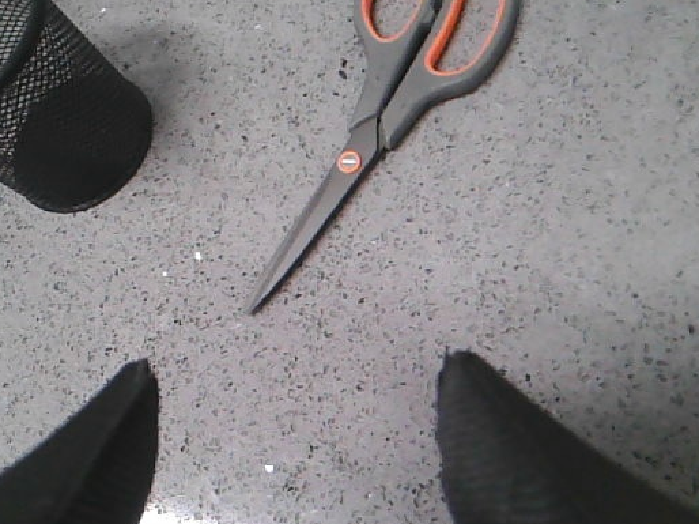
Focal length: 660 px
left or right the scissor handle at (427,86):
right
depth at the scissor handle at (427,86):
12 inches
up/down move to align with the scissor handle at (427,86) (tool frame):
1 inch up
